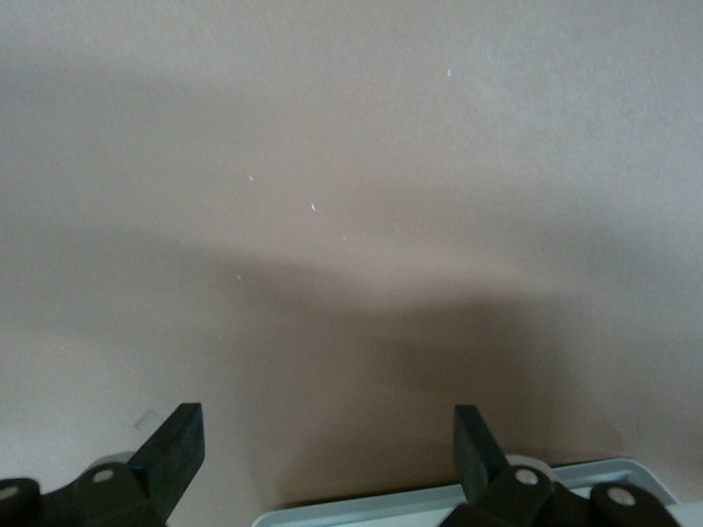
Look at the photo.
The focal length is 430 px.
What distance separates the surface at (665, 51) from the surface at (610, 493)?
8.6 inches

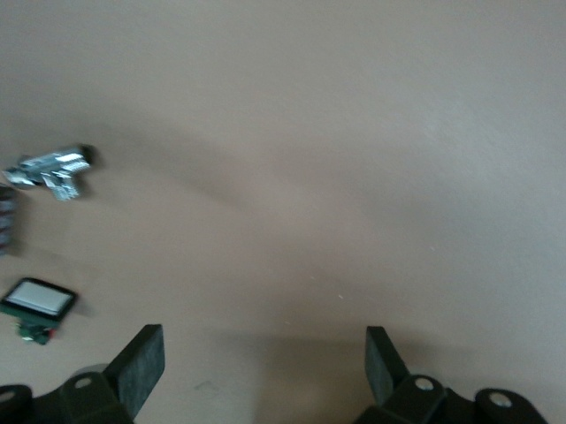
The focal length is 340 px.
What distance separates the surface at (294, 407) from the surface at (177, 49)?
15.1 inches

